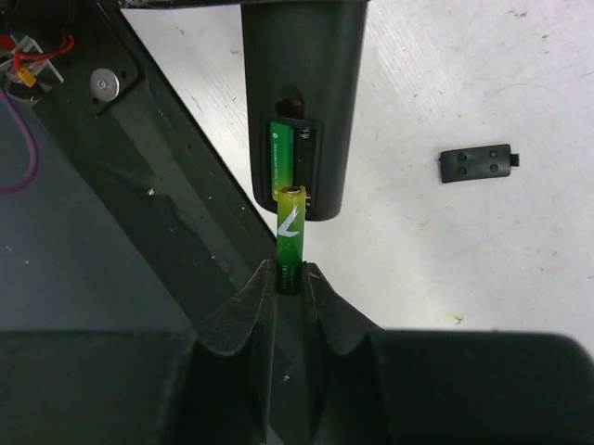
depth at the surface at (142,187) = 367 millimetres
distance camera to the surface at (423,220) = 327 millimetres
closer to camera (the surface at (459,130) vs the surface at (84,167)) = the surface at (459,130)
sensor-to-surface at (491,315) distance = 341 millimetres
the surface at (23,79) depth value = 338 millimetres
